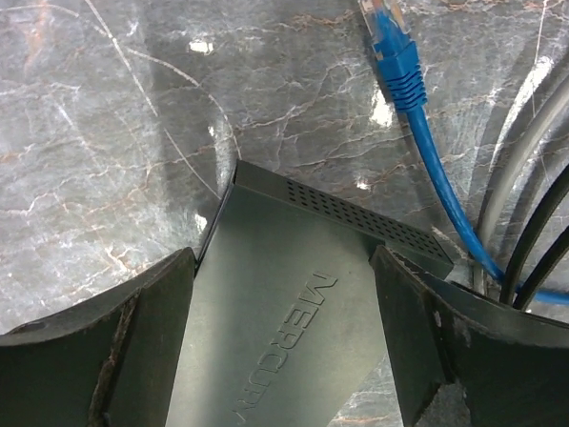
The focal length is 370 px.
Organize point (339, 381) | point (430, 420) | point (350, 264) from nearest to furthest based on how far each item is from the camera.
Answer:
point (430, 420), point (350, 264), point (339, 381)

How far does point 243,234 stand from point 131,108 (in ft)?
0.212

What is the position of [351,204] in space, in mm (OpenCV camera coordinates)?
(29, -4, 162)

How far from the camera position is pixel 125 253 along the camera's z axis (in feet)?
0.570

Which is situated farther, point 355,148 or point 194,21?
point 355,148

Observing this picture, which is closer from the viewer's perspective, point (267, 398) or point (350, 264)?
point (350, 264)

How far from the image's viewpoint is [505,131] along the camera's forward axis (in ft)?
0.504

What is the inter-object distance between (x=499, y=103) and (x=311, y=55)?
0.079 meters

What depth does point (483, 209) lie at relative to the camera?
172 mm

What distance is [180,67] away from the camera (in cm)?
13.6

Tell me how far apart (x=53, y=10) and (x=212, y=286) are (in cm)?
11.3

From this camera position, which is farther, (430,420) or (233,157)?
(233,157)

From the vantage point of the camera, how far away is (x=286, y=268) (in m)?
0.151

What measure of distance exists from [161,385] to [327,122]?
10.9 cm

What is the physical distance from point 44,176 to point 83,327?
0.346 feet

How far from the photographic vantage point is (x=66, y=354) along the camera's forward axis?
65 mm

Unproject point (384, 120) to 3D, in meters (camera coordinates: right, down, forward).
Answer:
(0.040, -0.037, 0.149)

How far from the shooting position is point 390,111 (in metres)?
0.148

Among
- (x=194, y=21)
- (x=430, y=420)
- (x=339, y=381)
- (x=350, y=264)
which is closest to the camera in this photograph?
(x=430, y=420)

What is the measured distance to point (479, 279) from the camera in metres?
0.189

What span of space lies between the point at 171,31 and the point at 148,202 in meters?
0.070

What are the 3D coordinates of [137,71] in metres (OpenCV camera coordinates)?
(-0.054, -0.052, 0.136)

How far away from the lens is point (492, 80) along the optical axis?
0.470ft
